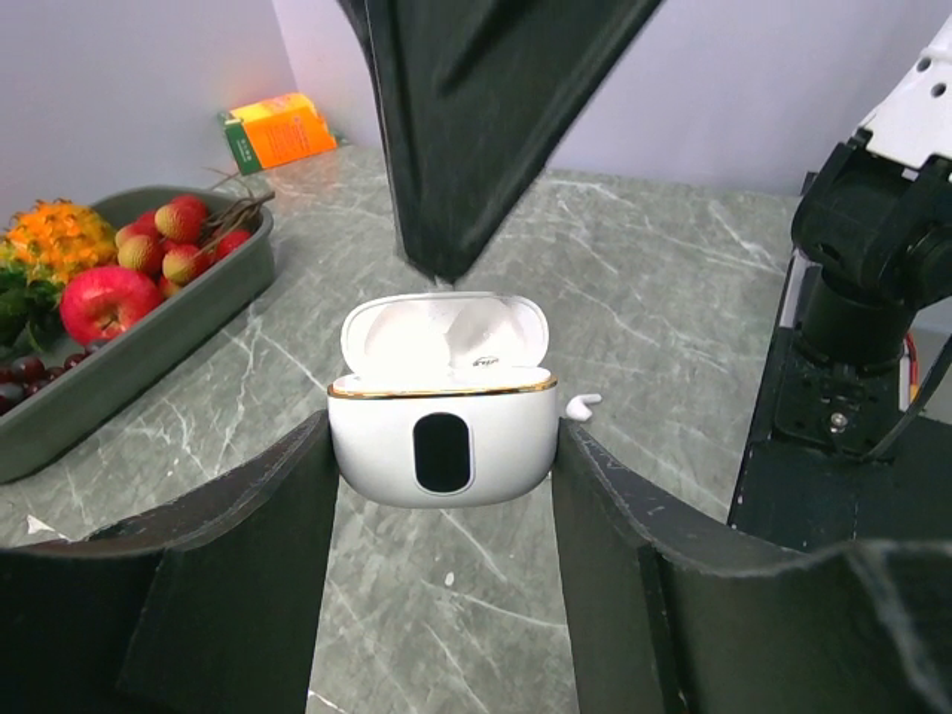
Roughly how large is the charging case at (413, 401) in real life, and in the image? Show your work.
Real span ~ 5.1 cm
Opposite edges: (328, 408), (555, 392)
Span in pixels = sqrt((555 - 328)**2 + (408 - 392)**2) = 228 px
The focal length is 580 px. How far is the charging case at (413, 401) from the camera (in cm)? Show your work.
Distance = focal length * real span / span in pixels = 580 * 5.1 / 228 = 13.0 cm
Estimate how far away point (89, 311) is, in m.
0.481
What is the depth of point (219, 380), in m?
0.488
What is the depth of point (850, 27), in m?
0.525
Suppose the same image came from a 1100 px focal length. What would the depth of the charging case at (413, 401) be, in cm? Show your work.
Distance = focal length * real span / span in pixels = 1100 * 5.1 / 228 = 24.6 cm
